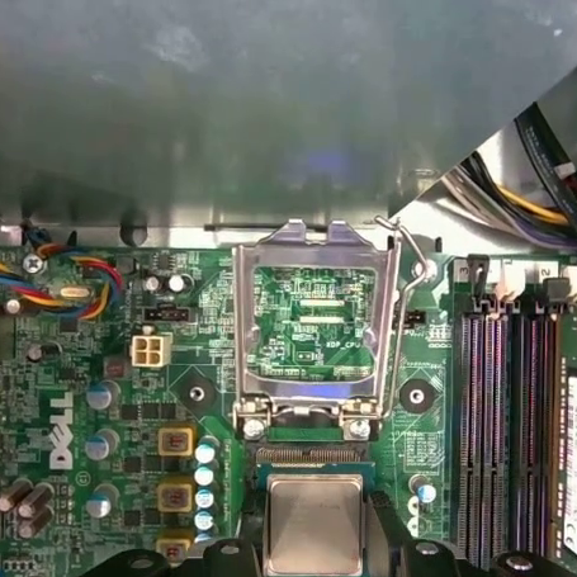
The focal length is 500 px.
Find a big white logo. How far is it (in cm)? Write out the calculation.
Position in the image: (62, 434)
Edges: (61, 398), (61, 469)
Apparent size = 469 - 398 = 71 px
Physical size ~ 2.5 cm
Depth = focal length * physical size / apparent size = 500 * 2.5 / 71 = 17.6 cm
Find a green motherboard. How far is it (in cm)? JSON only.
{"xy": [102, 431], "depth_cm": 17.1}
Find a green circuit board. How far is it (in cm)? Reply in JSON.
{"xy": [14, 396], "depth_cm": 17.1}
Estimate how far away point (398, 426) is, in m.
0.175
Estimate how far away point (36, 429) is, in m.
0.172
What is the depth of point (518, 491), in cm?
17.0
